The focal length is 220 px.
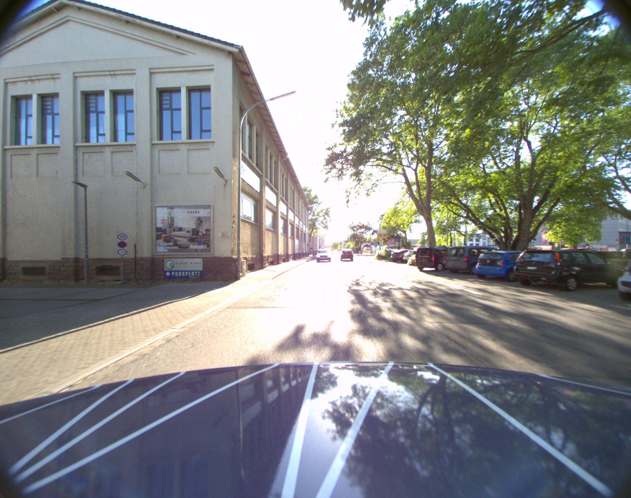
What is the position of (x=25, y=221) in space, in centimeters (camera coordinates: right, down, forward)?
(-1532, -156, 1164)

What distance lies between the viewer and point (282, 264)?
22.2m

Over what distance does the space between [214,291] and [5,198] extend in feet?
42.9

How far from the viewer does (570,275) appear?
8171 millimetres

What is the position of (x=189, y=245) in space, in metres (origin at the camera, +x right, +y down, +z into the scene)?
(-6.36, -0.28, 11.03)

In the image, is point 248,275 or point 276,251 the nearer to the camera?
point 248,275

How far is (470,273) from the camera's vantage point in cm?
1323

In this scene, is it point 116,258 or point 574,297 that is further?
point 116,258

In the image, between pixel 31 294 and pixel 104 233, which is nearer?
pixel 31 294

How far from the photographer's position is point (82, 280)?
11.4m

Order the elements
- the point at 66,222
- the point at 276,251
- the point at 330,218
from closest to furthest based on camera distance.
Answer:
1. the point at 66,222
2. the point at 276,251
3. the point at 330,218

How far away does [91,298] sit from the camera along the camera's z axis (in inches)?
333

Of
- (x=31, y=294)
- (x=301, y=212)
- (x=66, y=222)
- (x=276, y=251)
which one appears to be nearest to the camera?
(x=31, y=294)

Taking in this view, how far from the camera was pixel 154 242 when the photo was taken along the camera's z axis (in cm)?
1118

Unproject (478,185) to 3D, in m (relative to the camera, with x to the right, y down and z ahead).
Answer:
(17.13, -6.92, 23.40)

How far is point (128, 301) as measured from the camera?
7.98 m

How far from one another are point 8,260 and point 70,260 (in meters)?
3.74

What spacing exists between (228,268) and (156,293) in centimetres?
302

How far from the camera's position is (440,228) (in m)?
47.2

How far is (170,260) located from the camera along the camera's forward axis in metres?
11.1

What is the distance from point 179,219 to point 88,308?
5.25m

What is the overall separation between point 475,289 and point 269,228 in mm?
14703

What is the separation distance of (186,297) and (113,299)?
280cm
